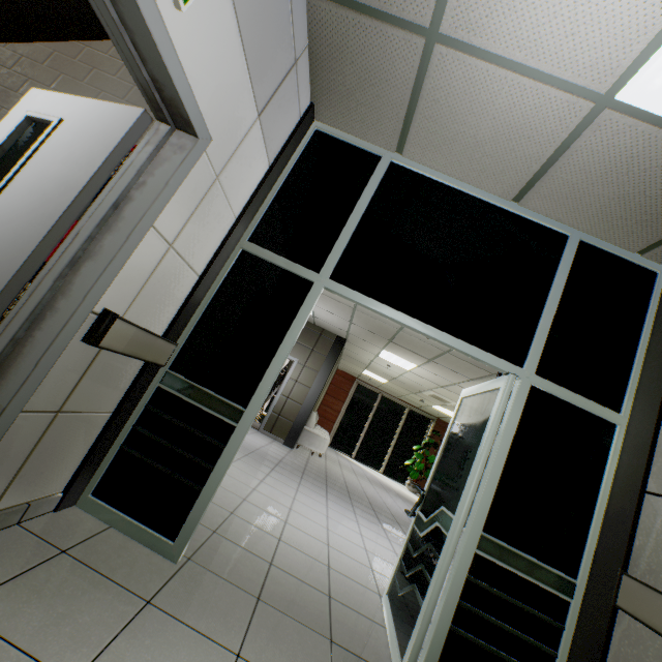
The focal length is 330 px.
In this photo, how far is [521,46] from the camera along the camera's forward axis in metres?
1.72

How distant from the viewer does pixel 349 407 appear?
15.2m

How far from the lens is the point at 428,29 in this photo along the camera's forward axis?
73.1 inches

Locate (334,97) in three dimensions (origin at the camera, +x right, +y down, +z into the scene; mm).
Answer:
(27, -1769, 2510)

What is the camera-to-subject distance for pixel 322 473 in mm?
7395

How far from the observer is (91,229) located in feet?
4.91

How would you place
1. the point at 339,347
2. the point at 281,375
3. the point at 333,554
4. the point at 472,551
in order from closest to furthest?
the point at 472,551 < the point at 333,554 < the point at 339,347 < the point at 281,375

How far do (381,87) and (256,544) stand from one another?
357cm

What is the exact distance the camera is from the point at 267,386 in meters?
2.25

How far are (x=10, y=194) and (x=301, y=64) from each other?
1.91 meters

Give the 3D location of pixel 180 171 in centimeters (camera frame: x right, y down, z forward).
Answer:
(-75, -79, 164)

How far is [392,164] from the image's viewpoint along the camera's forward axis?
273 centimetres

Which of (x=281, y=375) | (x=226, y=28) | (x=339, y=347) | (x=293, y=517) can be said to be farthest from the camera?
(x=281, y=375)

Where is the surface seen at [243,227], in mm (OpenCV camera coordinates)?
(-653, -777, 2473)

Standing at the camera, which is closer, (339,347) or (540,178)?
(540,178)

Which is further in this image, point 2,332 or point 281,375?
point 281,375

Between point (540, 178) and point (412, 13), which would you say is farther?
point (540, 178)

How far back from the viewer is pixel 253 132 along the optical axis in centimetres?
211

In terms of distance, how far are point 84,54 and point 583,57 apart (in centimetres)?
369

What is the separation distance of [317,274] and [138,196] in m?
1.22

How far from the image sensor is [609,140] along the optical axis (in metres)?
1.93

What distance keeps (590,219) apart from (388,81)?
1770 mm

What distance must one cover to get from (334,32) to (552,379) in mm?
2709
